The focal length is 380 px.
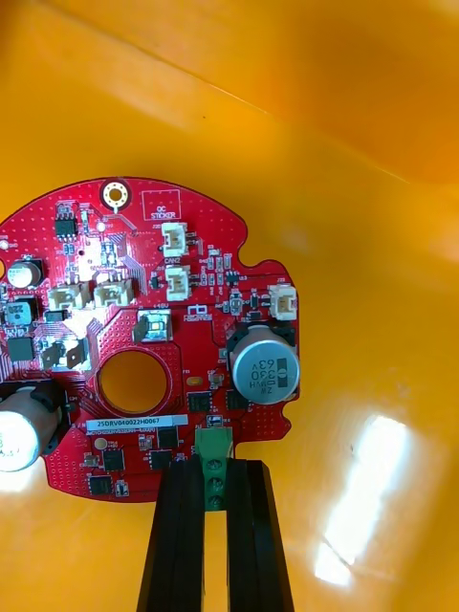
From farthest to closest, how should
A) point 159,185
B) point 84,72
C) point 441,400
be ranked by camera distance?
point 441,400
point 84,72
point 159,185

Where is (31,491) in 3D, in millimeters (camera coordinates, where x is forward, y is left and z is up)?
(139, 71, -73)

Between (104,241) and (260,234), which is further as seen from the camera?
(260,234)

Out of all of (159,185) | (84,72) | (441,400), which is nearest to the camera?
(159,185)

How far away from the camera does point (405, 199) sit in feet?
0.471

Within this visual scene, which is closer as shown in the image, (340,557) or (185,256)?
(185,256)

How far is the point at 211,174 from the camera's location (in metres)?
0.135

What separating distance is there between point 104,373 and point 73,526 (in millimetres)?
75

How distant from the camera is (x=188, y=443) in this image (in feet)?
0.381

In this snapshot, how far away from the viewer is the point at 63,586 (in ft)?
0.472

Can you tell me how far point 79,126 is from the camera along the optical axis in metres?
0.128

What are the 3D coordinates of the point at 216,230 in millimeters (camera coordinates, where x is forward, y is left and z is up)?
(106, 1, 19)

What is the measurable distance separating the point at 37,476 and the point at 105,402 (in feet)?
0.181

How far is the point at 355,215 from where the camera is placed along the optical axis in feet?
0.467

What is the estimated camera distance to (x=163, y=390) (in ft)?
0.370

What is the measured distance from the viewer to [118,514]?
14.3 cm

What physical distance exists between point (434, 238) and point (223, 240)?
9.2 centimetres

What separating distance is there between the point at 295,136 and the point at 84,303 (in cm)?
9.5

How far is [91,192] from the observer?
0.334ft

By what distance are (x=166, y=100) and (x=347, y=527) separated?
181mm

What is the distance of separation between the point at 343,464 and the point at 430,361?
0.054 meters

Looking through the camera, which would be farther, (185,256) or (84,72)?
(84,72)

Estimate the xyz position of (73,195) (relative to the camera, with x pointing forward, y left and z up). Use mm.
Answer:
(102, 40, 27)
